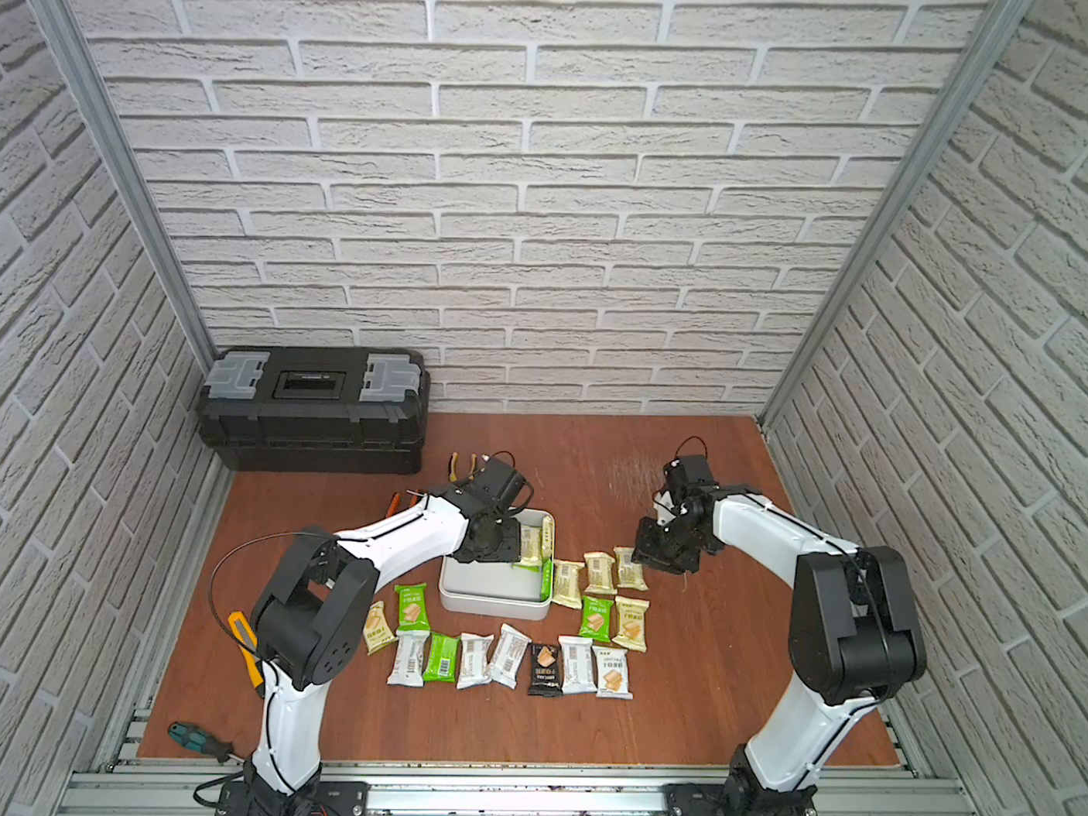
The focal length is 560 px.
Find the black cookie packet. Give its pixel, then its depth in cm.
(545, 658), 87.6 cm
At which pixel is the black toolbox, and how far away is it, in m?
(330, 410), 0.997 m
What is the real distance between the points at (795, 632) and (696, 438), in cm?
37.2
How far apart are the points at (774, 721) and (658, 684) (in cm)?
26.0
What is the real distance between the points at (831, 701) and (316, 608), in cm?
48.1
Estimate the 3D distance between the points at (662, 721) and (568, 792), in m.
0.175
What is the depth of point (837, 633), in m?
0.497
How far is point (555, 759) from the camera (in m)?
0.804
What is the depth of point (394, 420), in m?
0.994
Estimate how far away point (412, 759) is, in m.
0.810
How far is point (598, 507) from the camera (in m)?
1.080
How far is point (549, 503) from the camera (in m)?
1.102
